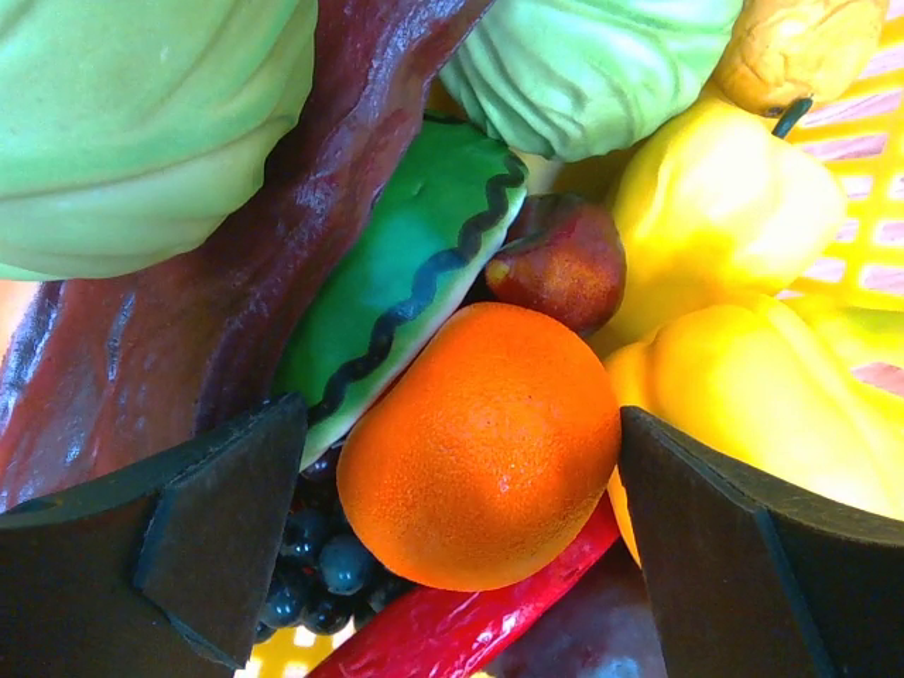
**Is the green bumpy fruit at (569, 81) left or right of the robot hand?
1: right
2: left**
1

**What is the remaining forward travel for the fingers to reach the yellow basket at (855, 133)?
1: 100 mm
2: 214 mm**
1

**What's the horizontal offset of the yellow basket at (855, 133) from the tool tip in this view?
1: left: 136 mm
2: right: 136 mm**
2

